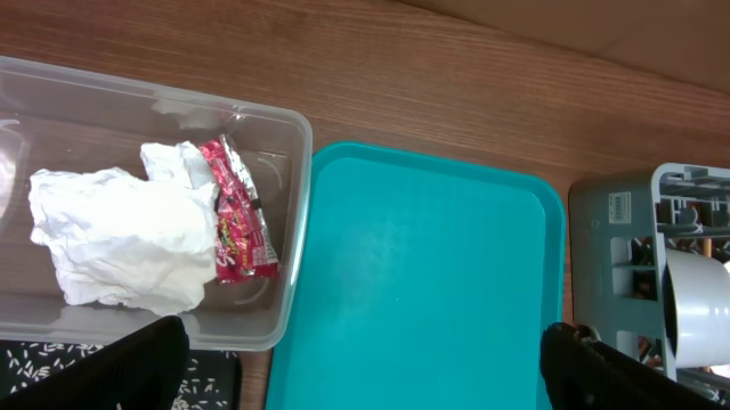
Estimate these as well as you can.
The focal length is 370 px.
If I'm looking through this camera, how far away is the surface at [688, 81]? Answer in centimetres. 51.5 centimetres
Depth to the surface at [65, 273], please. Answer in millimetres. 304 millimetres
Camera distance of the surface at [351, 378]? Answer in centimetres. 36.9 centimetres
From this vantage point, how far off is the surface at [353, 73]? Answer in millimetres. 418 millimetres
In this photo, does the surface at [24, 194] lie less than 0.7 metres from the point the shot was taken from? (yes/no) Yes
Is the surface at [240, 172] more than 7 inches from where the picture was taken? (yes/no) Yes
